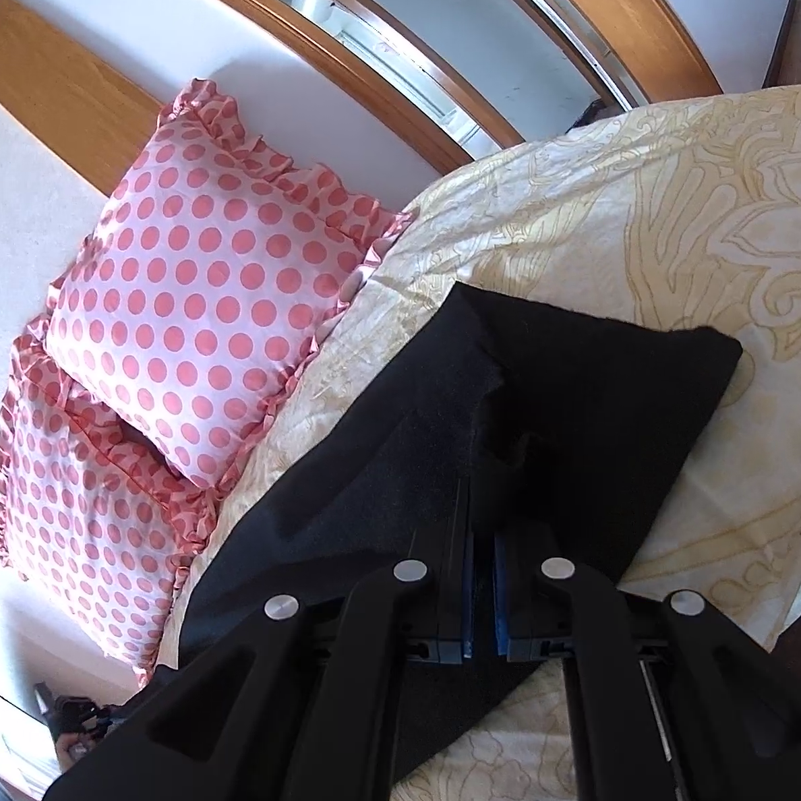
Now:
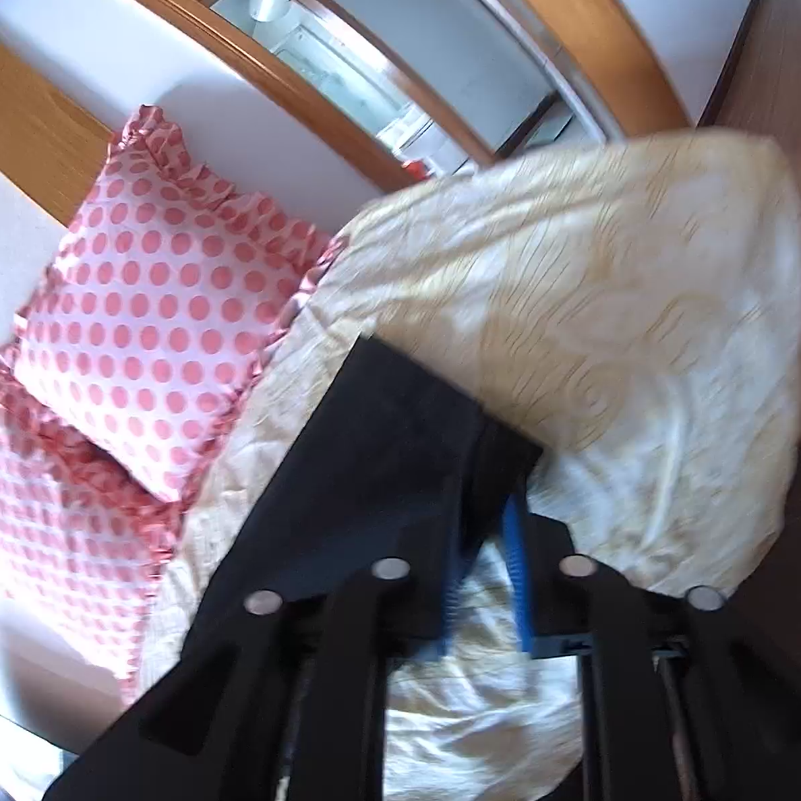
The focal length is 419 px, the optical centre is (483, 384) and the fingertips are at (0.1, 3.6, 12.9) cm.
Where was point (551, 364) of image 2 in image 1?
[725, 277]
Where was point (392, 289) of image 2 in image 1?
[489, 238]
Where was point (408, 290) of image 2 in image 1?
[512, 236]
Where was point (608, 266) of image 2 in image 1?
[759, 188]
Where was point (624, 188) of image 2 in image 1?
[752, 127]
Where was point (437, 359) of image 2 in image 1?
[568, 291]
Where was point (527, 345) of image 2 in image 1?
[689, 262]
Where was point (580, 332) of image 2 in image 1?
[750, 246]
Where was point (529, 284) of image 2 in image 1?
[672, 211]
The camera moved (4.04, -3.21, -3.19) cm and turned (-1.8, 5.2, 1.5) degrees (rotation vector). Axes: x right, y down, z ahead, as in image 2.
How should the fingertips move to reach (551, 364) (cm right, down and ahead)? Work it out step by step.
In image 1: (725, 277)
Lens distortion: too large to triangulate
Estimated depth: about 15.0 cm
Right of the camera = (x - centre x) * depth / focal length = (551 - 483) * 15.0 / 419 = 2.4 cm
Down from the camera = (y - centre y) * depth / focal length = (364 - 384) * 15.0 / 419 = -0.7 cm
Offset = (right, down, depth) - fingertips = (2.4, -0.7, 15.0) - (0.1, 3.6, 12.9) = (2.3, -4.3, 2.1) cm
Is that point where the fingertips would close? no
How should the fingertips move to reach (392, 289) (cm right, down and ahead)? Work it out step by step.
In image 1: (489, 238)
Lens distortion: small
With the camera's turn undone = (489, 238) rotated by (1.8, -5.2, -1.5) degrees = (447, 223)
Shift in y = 223 - 289 = -66 px
Pixels from centre = 223 - 384 = -161 px
Depth = (focal length * move down - pixels from centre * move ahead) / shift = (419 * (-3.21) - (-161) * (-3.19)) / (-66) = (-1344.99 - 513.59) / (-66) = -1858.58 / (-66) = 28.2 cm
Right of the camera: about -6.3 cm
Down from the camera: about -6.6 cm
Offset = (right, down, depth) - fingertips = (-6.3, -6.6, 28.2) - (0.1, 3.6, 12.9) = (-6.4, -10.2, 15.3) cm
Is that point where the fingertips would close? no
